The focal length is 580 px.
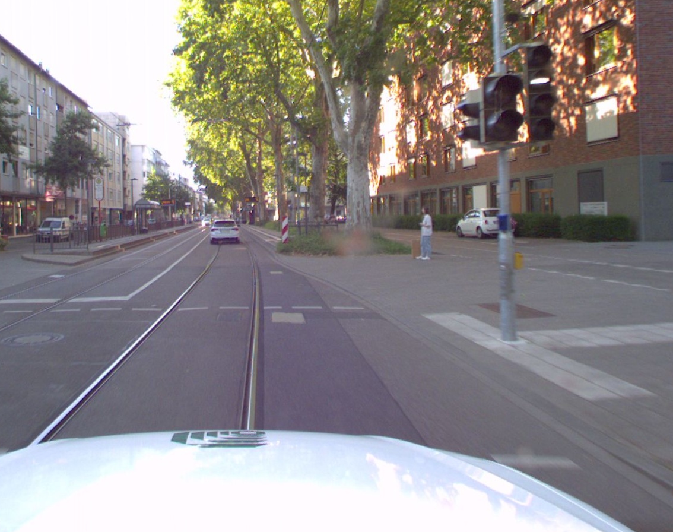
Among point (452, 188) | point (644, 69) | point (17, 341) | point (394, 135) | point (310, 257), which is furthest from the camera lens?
point (394, 135)

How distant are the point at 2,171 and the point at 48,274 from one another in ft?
95.8

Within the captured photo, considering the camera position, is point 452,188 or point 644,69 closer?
point 644,69

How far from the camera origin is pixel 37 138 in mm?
45962

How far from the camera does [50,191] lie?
150ft

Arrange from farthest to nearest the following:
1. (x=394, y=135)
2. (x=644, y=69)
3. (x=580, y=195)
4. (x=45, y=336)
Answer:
1. (x=394, y=135)
2. (x=580, y=195)
3. (x=644, y=69)
4. (x=45, y=336)

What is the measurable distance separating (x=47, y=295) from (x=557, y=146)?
26230 millimetres

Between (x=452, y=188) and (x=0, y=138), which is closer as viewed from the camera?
(x=0, y=138)

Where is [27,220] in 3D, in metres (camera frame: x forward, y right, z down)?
(43.83, -25.95, -3.60)

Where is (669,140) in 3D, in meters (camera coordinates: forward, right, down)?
(25.42, 12.42, -4.96)

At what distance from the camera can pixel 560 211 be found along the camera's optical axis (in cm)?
2925

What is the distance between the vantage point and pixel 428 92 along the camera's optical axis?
153 ft

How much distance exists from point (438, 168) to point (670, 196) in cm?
2107

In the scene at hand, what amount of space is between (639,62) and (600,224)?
6.41m

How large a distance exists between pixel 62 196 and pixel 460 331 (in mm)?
49900

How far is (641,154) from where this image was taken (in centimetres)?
2527

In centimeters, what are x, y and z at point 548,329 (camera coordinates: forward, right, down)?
(828, 257, 76)

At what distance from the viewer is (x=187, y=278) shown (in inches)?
567

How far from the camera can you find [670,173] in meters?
25.5

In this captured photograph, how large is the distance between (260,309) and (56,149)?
39.5m

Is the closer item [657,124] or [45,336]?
[45,336]

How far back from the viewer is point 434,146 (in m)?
46.1

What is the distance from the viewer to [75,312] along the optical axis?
892cm
